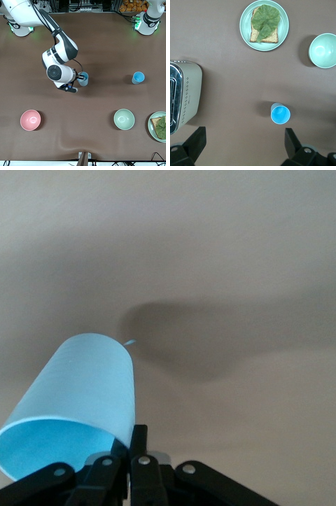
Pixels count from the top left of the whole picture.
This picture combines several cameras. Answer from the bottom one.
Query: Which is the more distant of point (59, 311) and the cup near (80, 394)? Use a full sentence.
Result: Of point (59, 311) and the cup near (80, 394), the camera is farther from point (59, 311).
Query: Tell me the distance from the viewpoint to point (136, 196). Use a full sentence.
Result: The camera sees point (136, 196) at a depth of 198 mm.
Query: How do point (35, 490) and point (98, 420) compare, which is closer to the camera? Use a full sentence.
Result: Of the two, point (35, 490) and point (98, 420), the one nearest the camera is point (35, 490).
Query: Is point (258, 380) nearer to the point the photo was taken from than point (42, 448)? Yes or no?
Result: No
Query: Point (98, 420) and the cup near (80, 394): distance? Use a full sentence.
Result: The estimated distance from the cup near (80, 394) to point (98, 420) is 18 mm.
